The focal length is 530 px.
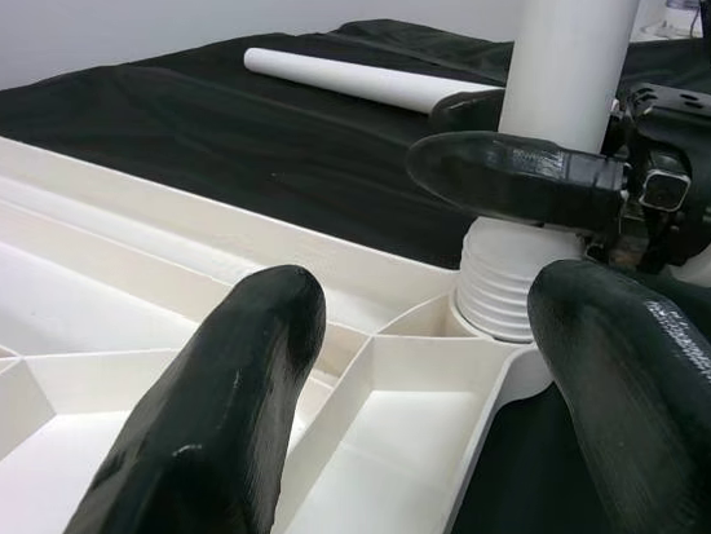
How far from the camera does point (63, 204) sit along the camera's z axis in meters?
0.332

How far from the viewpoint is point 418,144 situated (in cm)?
17.8

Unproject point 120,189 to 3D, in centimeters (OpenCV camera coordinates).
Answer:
(-13.6, -4.5, 31.0)

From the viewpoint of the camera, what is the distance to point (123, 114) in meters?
0.499

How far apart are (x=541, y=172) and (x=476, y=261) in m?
0.052

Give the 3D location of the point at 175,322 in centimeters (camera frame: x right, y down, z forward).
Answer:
(-8.5, 2.6, 25.4)

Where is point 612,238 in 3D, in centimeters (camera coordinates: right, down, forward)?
(8.3, -0.9, 16.6)

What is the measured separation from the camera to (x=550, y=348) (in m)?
0.091

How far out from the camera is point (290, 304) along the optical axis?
3.30 inches

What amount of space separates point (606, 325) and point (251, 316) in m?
0.050

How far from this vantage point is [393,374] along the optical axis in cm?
20.9

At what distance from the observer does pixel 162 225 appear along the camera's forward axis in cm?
30.3

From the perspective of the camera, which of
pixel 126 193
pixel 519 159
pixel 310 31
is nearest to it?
pixel 519 159

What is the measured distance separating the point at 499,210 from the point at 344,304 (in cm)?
11.2

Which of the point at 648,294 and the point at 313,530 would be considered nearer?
the point at 648,294

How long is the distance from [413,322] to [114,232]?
191 mm

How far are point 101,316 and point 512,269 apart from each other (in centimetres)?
19.5

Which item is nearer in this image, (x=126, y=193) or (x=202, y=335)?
(x=202, y=335)

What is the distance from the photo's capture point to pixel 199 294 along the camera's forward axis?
249 millimetres

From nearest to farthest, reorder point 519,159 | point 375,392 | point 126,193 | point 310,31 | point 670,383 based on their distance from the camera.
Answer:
point 670,383
point 519,159
point 375,392
point 126,193
point 310,31

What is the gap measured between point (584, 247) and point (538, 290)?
9.3 centimetres

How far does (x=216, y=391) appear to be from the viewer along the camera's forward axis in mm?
63

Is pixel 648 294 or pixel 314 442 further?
pixel 314 442
